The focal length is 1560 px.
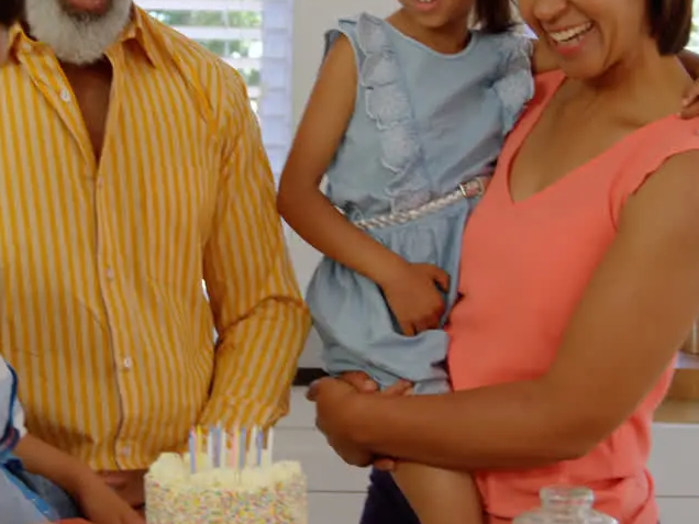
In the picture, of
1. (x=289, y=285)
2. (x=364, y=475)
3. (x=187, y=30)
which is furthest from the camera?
(x=187, y=30)

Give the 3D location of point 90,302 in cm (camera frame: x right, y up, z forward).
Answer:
(-31, -5, 185)

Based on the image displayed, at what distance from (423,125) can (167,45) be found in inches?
13.7

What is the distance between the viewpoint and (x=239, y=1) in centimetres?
367

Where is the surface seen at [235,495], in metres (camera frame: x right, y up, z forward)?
(-0.10, -0.21, 1.37)

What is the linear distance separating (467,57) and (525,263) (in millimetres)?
418

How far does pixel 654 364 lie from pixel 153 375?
60cm

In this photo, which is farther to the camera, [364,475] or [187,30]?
[187,30]

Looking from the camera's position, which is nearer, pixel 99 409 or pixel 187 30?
pixel 99 409

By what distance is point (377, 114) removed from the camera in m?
2.06

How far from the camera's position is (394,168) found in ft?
6.70

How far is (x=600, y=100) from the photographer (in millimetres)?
1812

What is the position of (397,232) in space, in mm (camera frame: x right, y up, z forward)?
(62, 39, 2039)

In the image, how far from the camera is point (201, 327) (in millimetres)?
1975

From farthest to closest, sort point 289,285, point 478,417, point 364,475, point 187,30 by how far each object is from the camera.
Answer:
1. point 187,30
2. point 364,475
3. point 289,285
4. point 478,417

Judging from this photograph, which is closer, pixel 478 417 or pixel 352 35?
pixel 478 417

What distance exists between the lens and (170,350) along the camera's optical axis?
74.6 inches

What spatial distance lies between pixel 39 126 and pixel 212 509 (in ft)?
2.20

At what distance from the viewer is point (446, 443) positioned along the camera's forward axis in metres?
1.73

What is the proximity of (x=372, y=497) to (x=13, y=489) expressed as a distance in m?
0.56

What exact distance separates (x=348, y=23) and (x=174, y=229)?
41 cm

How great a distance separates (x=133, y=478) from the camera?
188 cm

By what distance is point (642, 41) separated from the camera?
1789 mm
